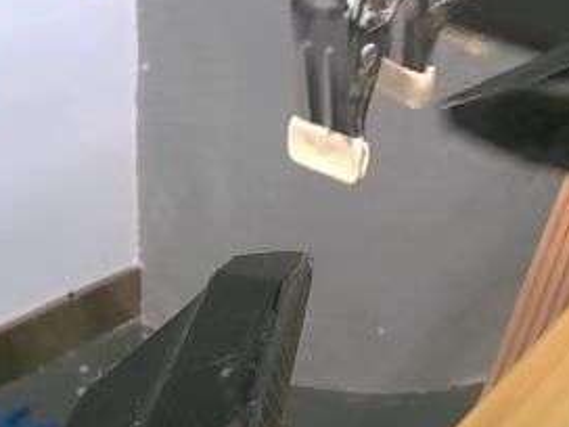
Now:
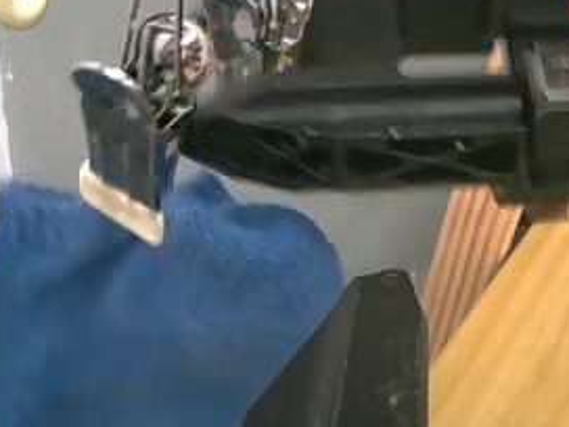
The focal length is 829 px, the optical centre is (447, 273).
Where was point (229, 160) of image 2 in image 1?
moved
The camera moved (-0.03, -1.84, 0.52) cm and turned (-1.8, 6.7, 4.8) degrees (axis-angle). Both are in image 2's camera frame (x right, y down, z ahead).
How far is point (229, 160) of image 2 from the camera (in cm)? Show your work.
Match in image 1: it moved, so can't triangulate
Depth ≈ 14.7 cm
